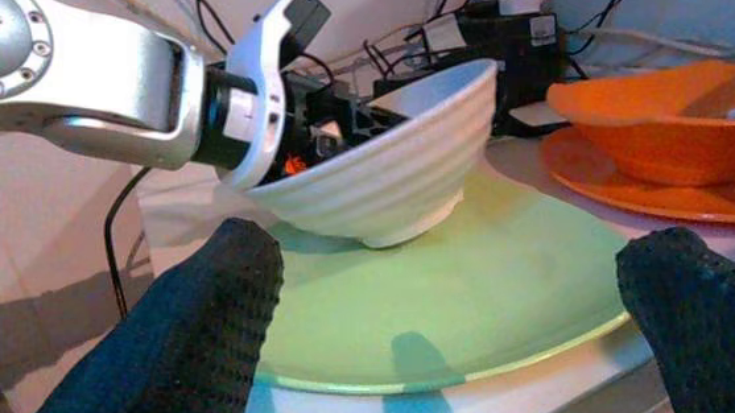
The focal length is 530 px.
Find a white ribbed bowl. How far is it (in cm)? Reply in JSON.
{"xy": [383, 193], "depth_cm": 25.6}
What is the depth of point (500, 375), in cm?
19.9
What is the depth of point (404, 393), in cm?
18.5
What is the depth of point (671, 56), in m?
0.547
